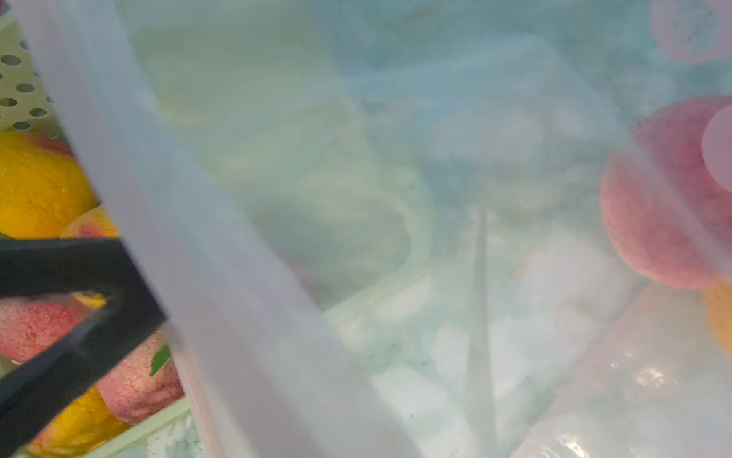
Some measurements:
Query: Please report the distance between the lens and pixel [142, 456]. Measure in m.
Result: 0.347 metres
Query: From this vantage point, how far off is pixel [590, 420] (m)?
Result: 0.231 metres
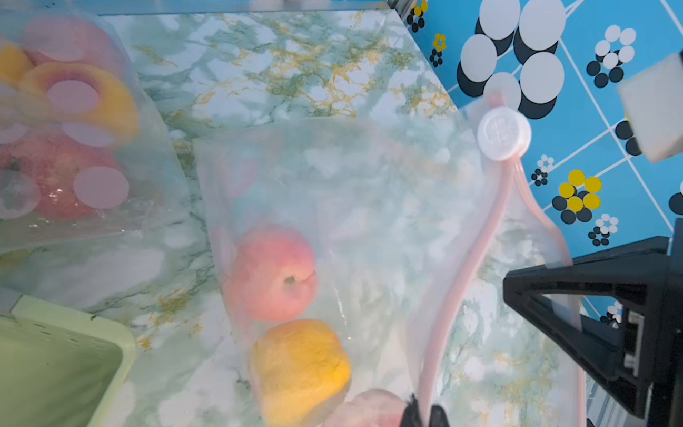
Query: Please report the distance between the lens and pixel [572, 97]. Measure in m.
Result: 0.530 metres
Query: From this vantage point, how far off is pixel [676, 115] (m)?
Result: 0.096 metres
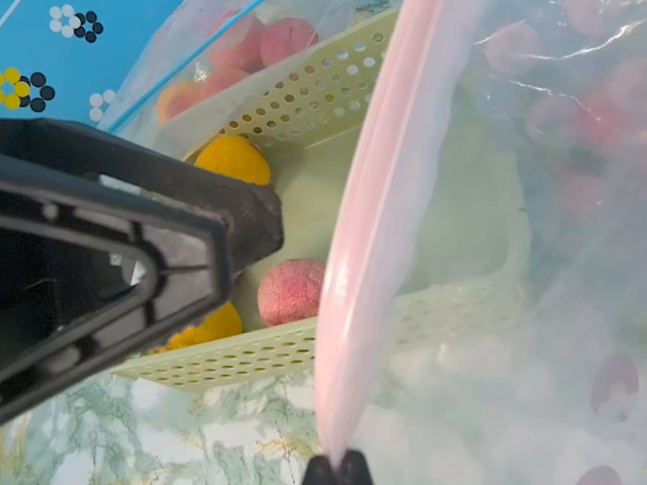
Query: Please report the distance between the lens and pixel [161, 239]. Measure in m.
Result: 0.095 metres
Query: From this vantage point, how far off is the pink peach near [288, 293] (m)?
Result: 0.314 metres
